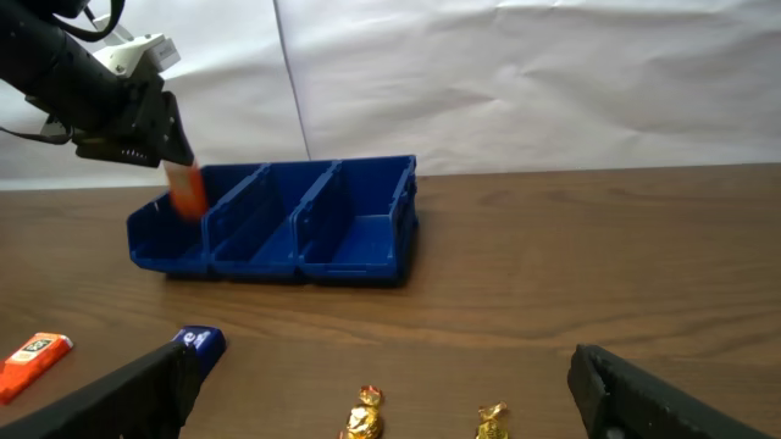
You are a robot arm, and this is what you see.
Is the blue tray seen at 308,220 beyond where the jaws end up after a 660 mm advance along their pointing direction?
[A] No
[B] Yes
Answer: [A]
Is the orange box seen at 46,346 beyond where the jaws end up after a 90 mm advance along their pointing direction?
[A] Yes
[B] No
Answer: [A]
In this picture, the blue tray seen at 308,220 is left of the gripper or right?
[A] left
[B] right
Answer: [A]
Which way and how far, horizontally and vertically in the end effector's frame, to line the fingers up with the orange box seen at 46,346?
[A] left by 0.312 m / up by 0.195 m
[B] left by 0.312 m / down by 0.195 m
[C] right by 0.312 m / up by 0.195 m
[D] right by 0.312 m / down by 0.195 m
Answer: [B]
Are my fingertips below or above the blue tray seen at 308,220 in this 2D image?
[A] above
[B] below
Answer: [B]
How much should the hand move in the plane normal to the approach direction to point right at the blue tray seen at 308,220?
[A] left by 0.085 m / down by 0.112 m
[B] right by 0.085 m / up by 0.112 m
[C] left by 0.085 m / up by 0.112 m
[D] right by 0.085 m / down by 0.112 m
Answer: [A]
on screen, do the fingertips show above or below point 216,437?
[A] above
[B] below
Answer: [A]
